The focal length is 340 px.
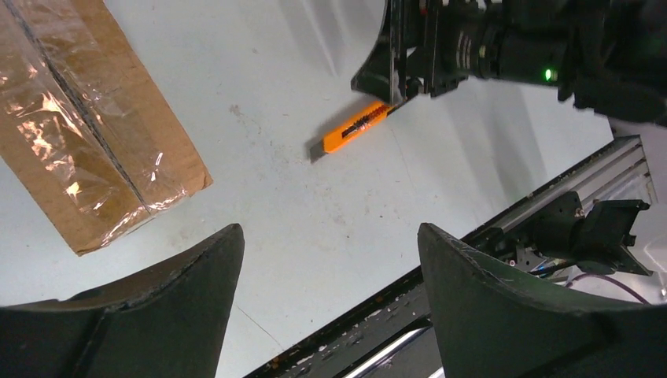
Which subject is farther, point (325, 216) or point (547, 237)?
point (547, 237)

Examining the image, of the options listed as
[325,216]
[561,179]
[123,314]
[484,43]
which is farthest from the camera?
[561,179]

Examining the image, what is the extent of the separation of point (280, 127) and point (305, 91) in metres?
0.053

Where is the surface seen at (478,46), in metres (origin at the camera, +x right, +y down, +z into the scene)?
(0.122, -0.122, 0.287)

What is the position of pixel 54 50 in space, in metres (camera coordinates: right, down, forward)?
(-0.140, -0.070, 0.167)

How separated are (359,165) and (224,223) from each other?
0.568 feet

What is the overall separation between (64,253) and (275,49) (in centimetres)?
29.5

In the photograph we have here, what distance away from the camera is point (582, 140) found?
1.901ft

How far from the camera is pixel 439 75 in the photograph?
1.061 feet

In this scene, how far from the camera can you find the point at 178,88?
1.138ft

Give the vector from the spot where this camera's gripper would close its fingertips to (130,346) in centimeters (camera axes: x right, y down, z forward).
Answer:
(-3.9, 1.4, -8.2)

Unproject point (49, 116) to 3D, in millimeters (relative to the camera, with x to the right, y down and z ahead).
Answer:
(-140, -36, 163)

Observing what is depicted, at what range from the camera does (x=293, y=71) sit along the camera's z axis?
393 mm

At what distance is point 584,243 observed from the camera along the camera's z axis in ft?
1.377

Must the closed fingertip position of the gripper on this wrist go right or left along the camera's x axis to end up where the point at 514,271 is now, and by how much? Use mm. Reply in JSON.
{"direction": "right", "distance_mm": 52}

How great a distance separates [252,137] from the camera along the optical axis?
37.4 centimetres

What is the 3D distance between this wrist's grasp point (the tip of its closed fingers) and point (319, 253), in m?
0.257

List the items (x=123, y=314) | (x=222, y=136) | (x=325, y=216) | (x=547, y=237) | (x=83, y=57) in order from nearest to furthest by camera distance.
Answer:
1. (x=123, y=314)
2. (x=83, y=57)
3. (x=222, y=136)
4. (x=325, y=216)
5. (x=547, y=237)

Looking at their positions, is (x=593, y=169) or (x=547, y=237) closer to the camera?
(x=547, y=237)

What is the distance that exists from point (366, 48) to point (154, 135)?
0.316 metres

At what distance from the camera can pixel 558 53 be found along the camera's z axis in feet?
0.800

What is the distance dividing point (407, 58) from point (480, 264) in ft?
0.948

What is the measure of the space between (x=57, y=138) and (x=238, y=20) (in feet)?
0.869

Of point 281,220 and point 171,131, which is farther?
point 281,220

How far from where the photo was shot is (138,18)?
1.097 feet

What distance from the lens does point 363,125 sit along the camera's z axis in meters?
0.410

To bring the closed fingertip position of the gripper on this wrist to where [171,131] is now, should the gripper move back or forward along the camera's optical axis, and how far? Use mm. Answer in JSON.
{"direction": "forward", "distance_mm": 43}
